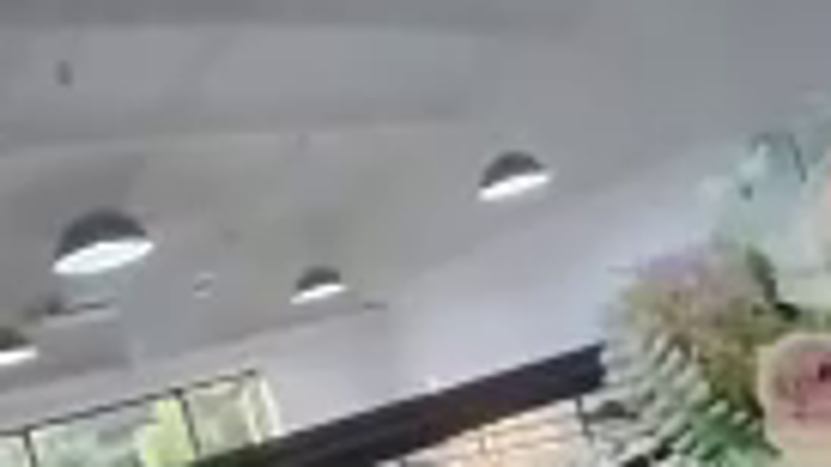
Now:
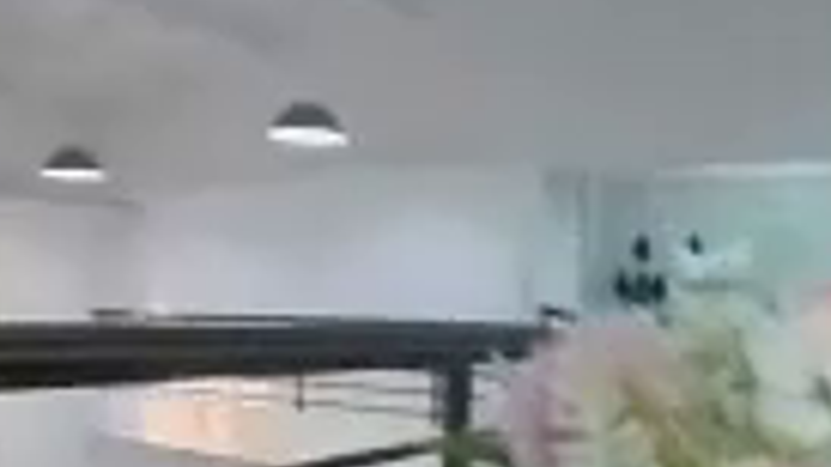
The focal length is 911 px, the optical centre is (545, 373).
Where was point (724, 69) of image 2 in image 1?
out of view
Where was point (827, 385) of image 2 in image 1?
out of view
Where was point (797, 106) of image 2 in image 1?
out of view
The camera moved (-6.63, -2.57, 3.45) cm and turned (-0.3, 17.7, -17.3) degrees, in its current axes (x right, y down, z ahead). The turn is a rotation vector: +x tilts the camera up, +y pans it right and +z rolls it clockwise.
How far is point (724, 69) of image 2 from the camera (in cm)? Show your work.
Same point in image 1: out of view, so can't triangulate
Estimated depth ~ 591.6 cm
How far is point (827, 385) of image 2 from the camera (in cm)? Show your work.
Same point in image 1: out of view, so can't triangulate
Estimated depth ~ 24.7 cm
